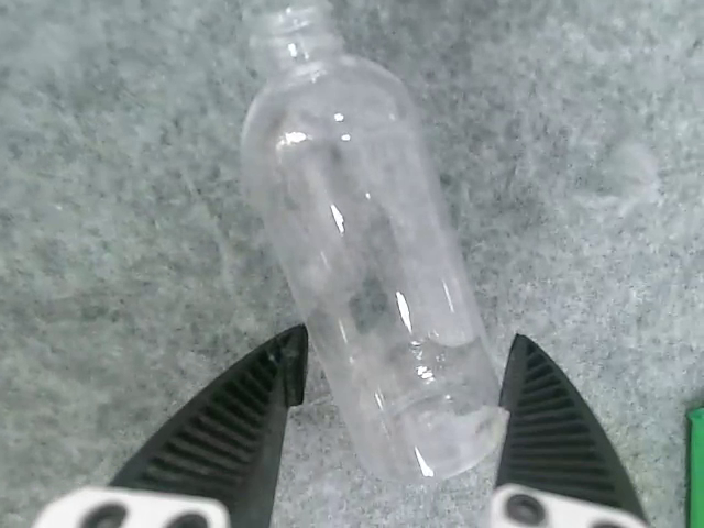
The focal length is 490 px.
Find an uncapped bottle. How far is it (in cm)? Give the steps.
Position in the image: (363, 252)
Opposite edges: (283, 268), (449, 218)
Apparent span = √((449 - 283)² + (268 - 218)²) = 173 px
Physical span ≈ 5.1 cm
Depth = focal length × physical span / apparent span = 490 × 5.1 / 173 = 14.4 cm
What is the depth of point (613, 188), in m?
0.165
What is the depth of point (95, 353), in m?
0.130
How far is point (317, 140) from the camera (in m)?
0.127
